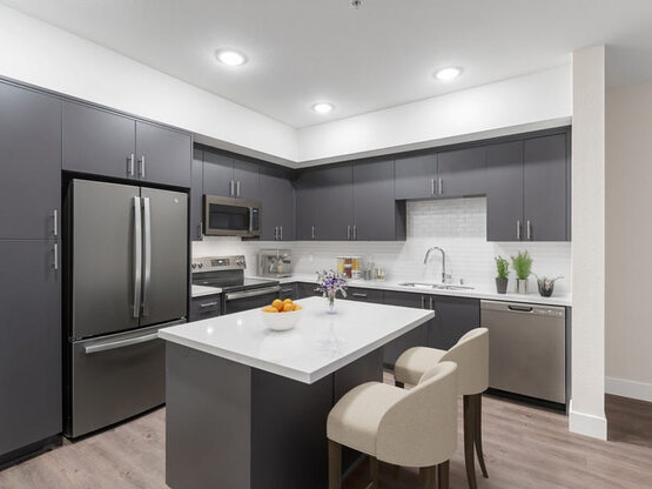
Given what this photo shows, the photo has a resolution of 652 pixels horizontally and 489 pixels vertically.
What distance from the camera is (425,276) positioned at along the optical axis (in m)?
4.32

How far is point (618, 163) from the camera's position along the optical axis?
3496 millimetres

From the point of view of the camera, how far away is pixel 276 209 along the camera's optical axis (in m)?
4.72

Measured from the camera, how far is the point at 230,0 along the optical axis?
2.23 m

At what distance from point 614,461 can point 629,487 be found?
28 cm

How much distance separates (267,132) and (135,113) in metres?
1.60

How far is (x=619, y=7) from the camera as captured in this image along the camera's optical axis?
2.29m

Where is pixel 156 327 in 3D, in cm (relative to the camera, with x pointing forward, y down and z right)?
(302, 69, -141)

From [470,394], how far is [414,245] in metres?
2.55

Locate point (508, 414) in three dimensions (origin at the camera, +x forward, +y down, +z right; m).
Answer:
(3.06, 1.40, 1.49)

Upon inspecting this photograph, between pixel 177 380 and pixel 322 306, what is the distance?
3.74 feet

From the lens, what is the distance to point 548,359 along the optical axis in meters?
3.11

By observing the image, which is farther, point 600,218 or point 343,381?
point 600,218

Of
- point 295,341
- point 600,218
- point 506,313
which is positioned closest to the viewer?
point 295,341

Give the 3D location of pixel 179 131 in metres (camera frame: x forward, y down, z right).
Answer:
(3.23, -1.00, -1.30)

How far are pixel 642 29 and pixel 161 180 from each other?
368cm

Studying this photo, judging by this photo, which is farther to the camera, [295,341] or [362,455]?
[362,455]

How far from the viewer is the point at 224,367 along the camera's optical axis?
5.65 ft

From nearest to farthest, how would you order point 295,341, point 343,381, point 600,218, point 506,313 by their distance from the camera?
point 295,341 < point 343,381 < point 600,218 < point 506,313

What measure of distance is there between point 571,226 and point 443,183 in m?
1.27

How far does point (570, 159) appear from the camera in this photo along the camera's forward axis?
10.5 feet

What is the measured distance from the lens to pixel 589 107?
2.74 m
